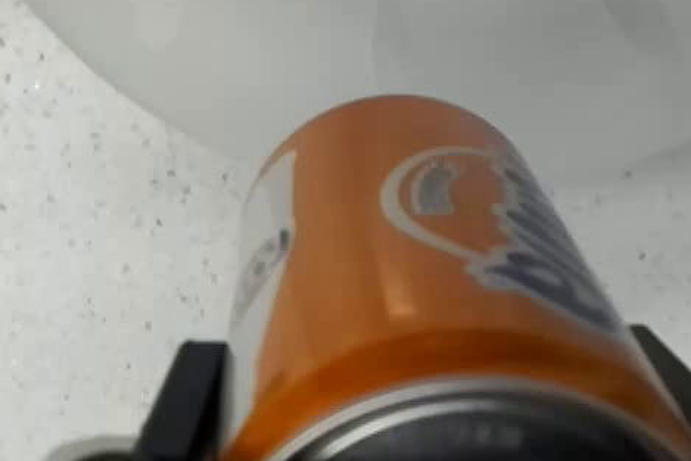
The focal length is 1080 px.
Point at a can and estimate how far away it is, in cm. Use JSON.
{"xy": [458, 445], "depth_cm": 12.0}
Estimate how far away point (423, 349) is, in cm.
12.2
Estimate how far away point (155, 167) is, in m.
0.327
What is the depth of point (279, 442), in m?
0.124
